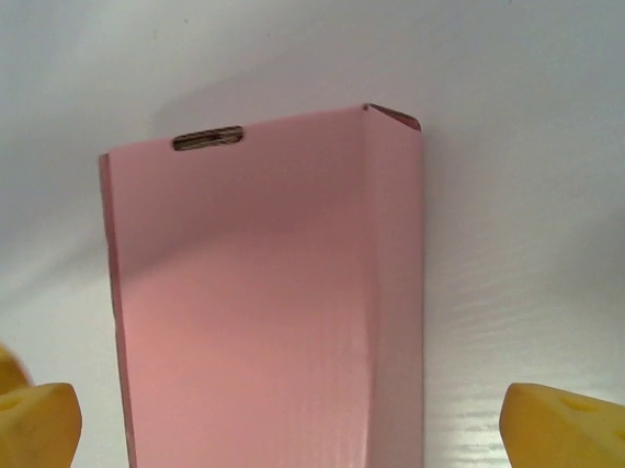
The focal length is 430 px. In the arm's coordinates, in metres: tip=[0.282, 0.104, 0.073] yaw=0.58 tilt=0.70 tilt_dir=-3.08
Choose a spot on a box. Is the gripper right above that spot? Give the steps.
Box: pixel (268, 327)
Going straight down, the gripper lands at: (341, 369)
Offset right in the picture ≈ -0.021 m
Offset up in the picture ≈ 0.008 m
Picture right, in the arm's axes = (cos(yaw), sin(yaw)) = (cos(0.58), sin(0.58)) = (0.836, 0.548)
Picture up, in the arm's axes = (-sin(yaw), cos(yaw)) = (-0.548, 0.836)
Move = offset right × picture right + offset up × picture up = -0.021 × (0.836, 0.548) + 0.008 × (-0.548, 0.836) = (-0.022, -0.005) m
New position = tip + move = (0.282, 0.104) + (-0.022, -0.005) = (0.260, 0.099) m
Length of the move = √((-0.022)² + (-0.005)²) = 0.023 m
Lined up (within 0.02 m)? 0.023 ≥ 0.02, so no
